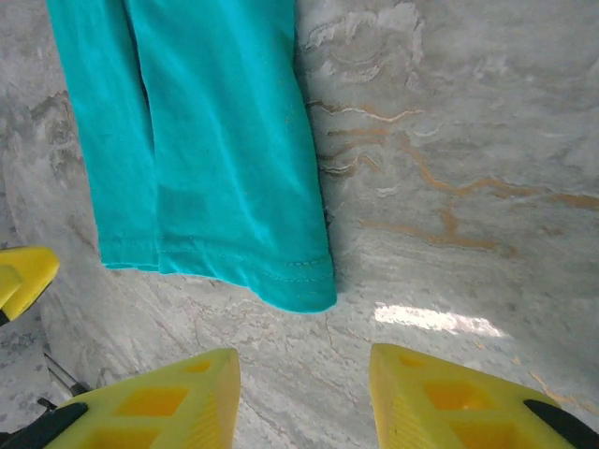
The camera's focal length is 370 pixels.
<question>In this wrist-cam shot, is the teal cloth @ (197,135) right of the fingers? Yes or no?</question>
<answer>no</answer>
